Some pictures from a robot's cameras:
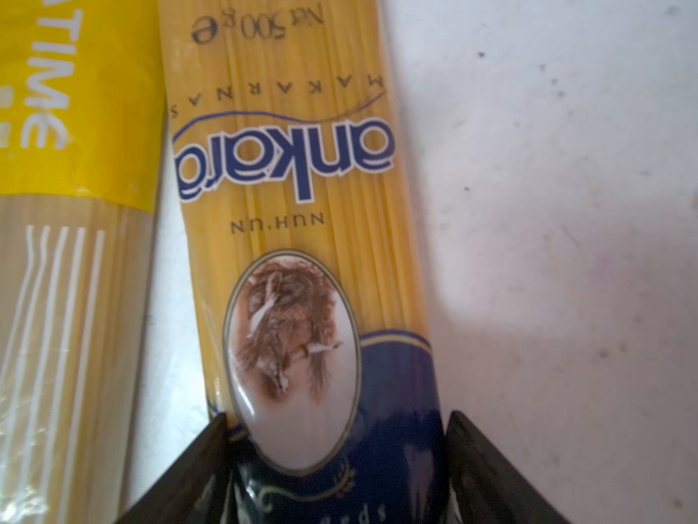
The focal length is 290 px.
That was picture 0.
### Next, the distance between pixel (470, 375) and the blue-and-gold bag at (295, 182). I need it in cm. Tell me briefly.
Best guess: 8.5 cm.

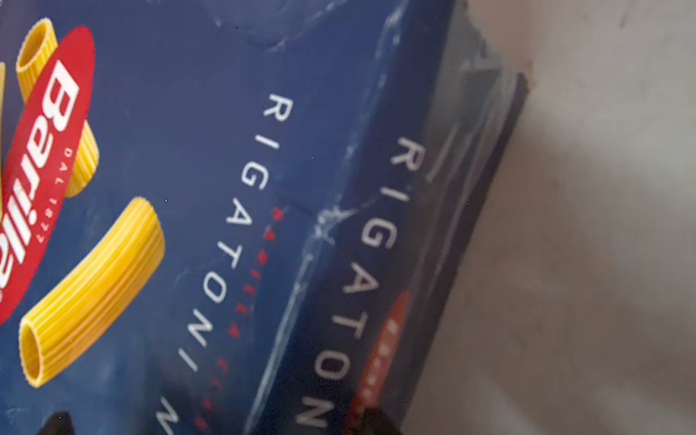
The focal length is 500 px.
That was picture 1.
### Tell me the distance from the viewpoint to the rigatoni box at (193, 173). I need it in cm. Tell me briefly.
9.6 cm from the camera.

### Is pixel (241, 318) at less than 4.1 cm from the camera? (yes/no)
No

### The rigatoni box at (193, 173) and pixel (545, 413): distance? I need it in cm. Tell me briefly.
Around 9.2 cm.

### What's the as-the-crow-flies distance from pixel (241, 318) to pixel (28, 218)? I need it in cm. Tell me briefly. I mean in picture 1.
approx 8.3 cm

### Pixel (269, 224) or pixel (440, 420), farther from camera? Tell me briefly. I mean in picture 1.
It would be pixel (440, 420).

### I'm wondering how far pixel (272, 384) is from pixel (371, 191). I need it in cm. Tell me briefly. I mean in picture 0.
Around 6.0 cm, point to point.

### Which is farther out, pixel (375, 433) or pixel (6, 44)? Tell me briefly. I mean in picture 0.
Pixel (6, 44), I'd say.

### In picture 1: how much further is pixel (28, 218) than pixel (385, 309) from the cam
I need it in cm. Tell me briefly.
2.9 cm, approximately.

